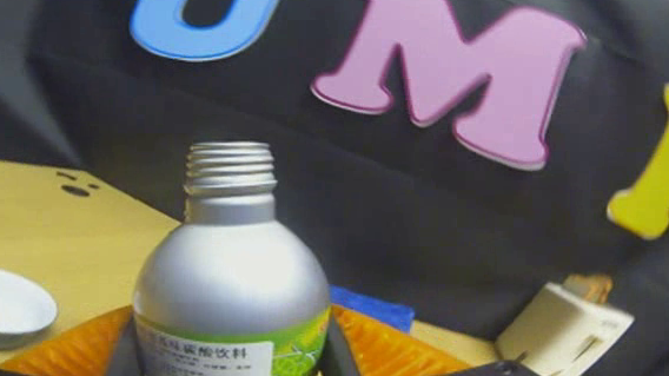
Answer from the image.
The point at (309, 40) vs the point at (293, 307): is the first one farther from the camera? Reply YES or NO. YES
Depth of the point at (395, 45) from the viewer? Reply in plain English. From the lens, the point at (395, 45) is about 521 millimeters away.
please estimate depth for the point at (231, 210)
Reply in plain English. Looking through the camera, the point at (231, 210) is about 104 millimeters away.
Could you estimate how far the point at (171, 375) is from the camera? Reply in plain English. Measured from the camera, the point at (171, 375) is 98 millimeters away.
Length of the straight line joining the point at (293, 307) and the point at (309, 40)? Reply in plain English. The distance from the point at (293, 307) to the point at (309, 40) is 529 millimeters.
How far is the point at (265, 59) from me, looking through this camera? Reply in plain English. From the viewpoint of this photo, the point at (265, 59) is 550 millimeters away.
